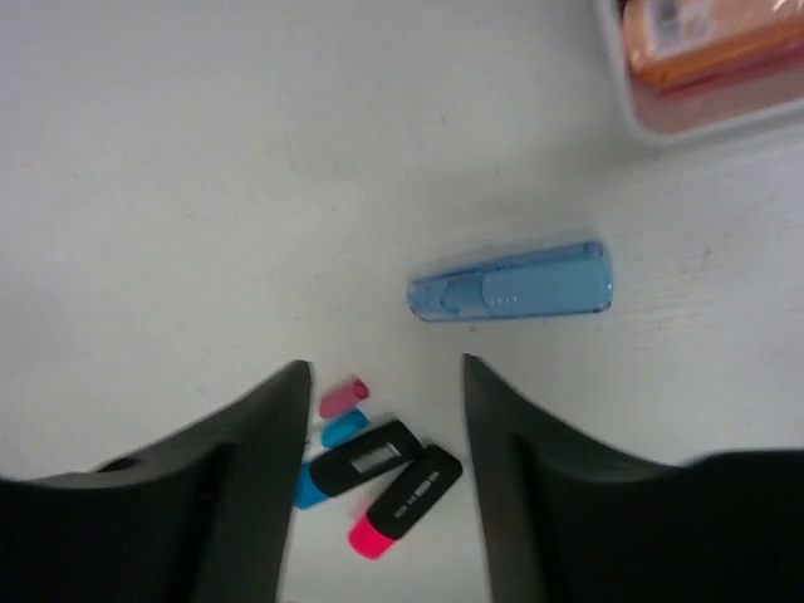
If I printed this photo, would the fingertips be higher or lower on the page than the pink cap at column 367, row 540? Higher
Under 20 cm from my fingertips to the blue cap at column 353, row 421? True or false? True
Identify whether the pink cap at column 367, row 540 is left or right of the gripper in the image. left
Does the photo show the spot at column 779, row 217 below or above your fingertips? Above
